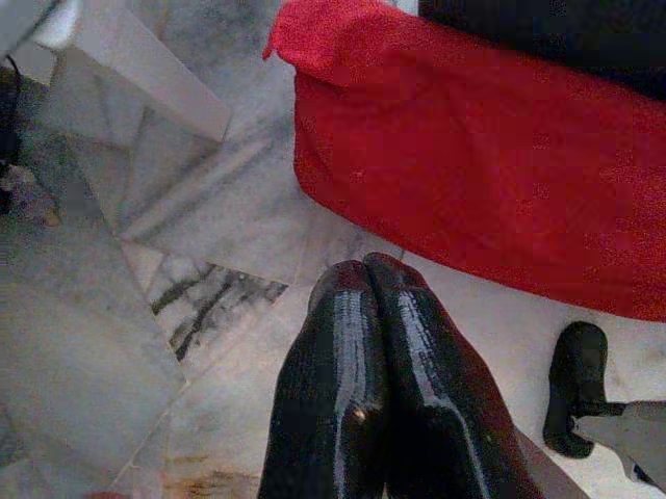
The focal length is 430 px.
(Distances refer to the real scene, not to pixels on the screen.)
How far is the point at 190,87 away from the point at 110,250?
315 millimetres

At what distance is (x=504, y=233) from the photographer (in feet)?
1.316

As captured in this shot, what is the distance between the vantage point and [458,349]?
6.3 centimetres

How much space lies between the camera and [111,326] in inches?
25.95

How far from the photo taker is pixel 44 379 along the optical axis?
2.196ft

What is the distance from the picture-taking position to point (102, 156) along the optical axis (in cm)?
65.5

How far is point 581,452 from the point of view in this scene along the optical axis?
592 mm

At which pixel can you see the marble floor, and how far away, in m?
(126, 313), 0.657 m

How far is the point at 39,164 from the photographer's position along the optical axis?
66.2 centimetres

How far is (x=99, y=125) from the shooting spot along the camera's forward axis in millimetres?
654

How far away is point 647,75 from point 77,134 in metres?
0.728

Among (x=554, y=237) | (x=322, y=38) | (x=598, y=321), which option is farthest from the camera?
(x=598, y=321)

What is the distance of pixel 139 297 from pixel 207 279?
11.4 centimetres

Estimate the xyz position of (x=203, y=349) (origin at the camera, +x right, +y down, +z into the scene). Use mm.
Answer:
(-208, 154, 649)

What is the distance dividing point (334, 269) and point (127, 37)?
0.366 meters

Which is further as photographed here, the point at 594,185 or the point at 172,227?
the point at 172,227

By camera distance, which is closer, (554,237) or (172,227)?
(554,237)

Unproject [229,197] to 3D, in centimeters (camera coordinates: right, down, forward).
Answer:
(-16.6, -8.1, 64.1)
